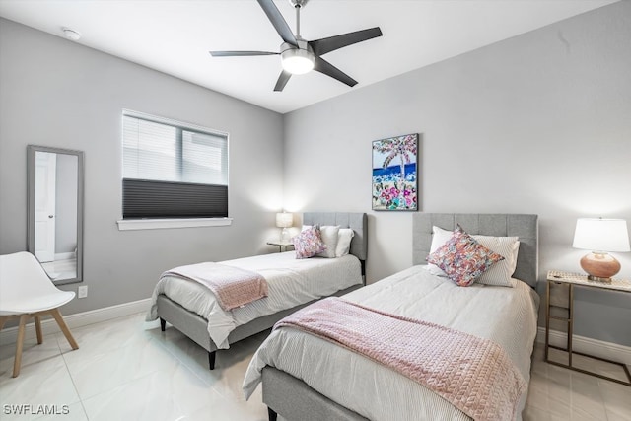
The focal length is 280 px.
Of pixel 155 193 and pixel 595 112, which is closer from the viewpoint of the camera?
pixel 595 112

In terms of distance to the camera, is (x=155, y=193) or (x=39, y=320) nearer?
(x=39, y=320)

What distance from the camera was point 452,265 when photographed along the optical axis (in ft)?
7.63

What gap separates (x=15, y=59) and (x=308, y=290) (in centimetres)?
339

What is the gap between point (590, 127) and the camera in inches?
90.8

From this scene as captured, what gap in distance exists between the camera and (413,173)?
10.7 ft

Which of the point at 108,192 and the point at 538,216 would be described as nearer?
the point at 538,216

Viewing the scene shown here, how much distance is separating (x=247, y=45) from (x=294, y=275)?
2333 mm

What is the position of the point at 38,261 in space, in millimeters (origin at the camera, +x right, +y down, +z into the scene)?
(-2571, 477, 2594)

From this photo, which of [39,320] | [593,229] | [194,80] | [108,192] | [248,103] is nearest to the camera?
[593,229]

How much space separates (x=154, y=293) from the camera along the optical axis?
2.71 metres

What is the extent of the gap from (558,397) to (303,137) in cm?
402

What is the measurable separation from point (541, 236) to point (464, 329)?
67.7 inches

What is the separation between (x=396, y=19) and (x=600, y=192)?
87.0 inches

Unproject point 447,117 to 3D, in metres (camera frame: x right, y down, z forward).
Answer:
(1.43, -1.01, 3.04)

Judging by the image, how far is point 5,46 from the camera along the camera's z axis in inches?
96.0

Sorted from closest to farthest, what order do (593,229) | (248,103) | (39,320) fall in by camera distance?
(593,229)
(39,320)
(248,103)

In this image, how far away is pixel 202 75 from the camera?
3420 mm

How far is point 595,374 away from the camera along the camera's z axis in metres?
2.06

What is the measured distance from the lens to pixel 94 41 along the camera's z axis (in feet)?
9.07

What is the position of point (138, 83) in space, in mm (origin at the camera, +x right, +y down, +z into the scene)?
(-2027, -1456, 3195)

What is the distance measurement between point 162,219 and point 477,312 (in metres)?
3.36

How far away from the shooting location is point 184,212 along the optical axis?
3668 mm
